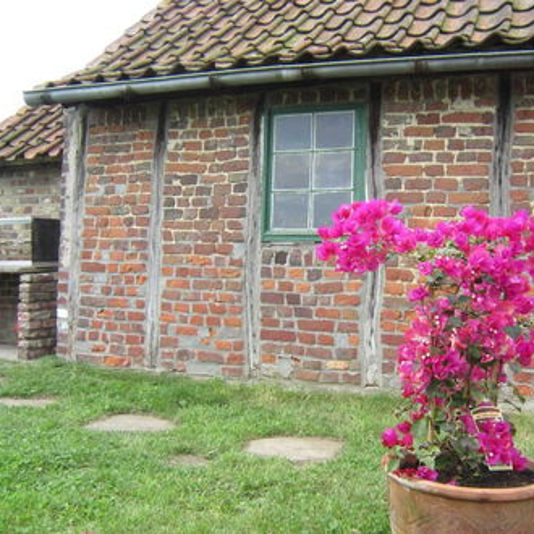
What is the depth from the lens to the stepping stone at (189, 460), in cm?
376.4
